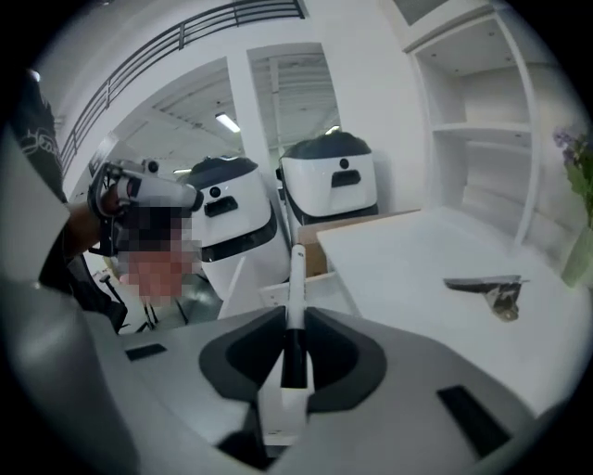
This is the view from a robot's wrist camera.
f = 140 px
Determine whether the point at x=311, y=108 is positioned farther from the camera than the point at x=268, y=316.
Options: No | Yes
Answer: Yes
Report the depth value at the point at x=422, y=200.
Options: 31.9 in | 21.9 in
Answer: 21.9 in
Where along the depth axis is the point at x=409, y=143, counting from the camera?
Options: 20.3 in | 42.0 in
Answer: 20.3 in
